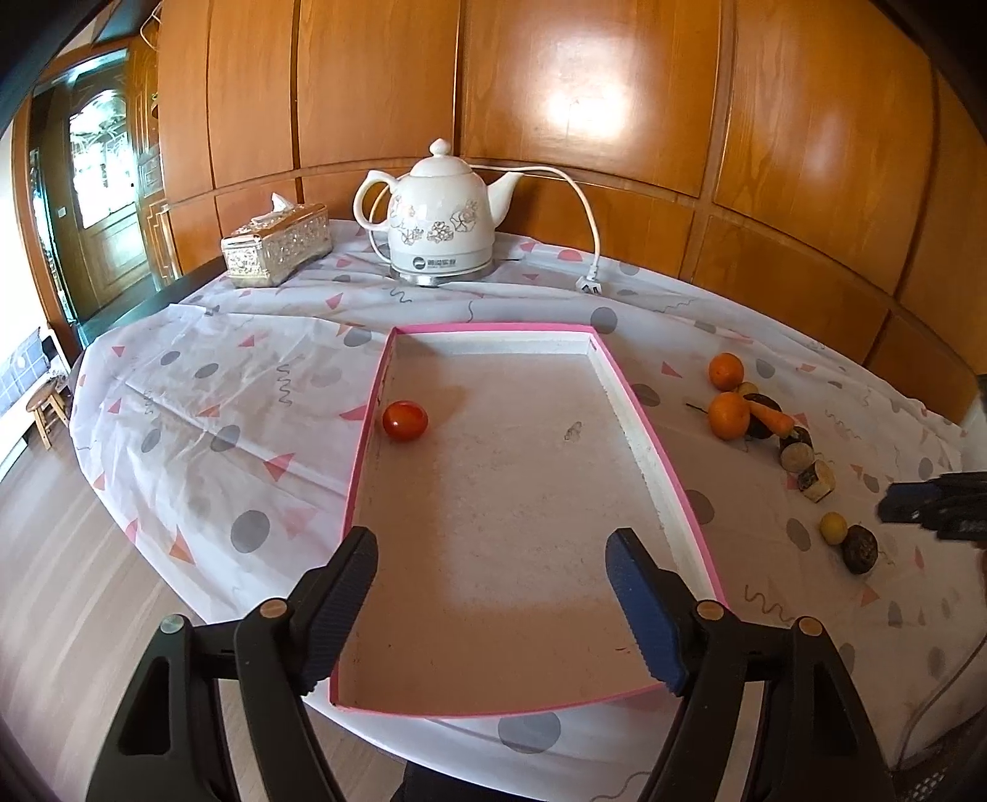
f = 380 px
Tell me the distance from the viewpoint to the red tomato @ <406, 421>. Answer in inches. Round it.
10
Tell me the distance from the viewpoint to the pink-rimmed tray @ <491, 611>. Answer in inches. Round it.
7
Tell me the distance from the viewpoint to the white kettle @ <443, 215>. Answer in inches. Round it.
16
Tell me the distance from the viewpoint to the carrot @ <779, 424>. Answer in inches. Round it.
10
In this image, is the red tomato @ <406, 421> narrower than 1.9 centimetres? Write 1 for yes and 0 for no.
0
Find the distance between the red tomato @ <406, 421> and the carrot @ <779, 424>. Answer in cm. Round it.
31
